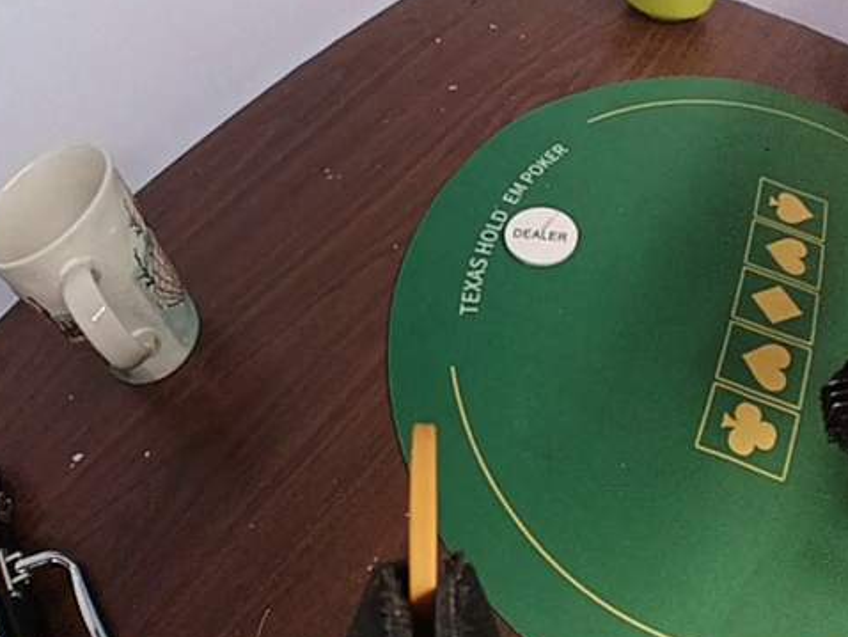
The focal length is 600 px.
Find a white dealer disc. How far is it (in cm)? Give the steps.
Position in the image: (541, 236)
Edges: (504, 236), (577, 236)
Apparent size = 577 − 504 = 73 px
True size ≈ 4.8 cm
Distance = focal length × true size ÷ apparent size = 600 × 4.8 ÷ 73 = 39.5 cm
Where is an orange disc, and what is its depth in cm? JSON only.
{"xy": [424, 442], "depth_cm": 10.2}
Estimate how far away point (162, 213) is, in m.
0.46
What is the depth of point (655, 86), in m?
0.47
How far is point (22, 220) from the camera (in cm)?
29.3
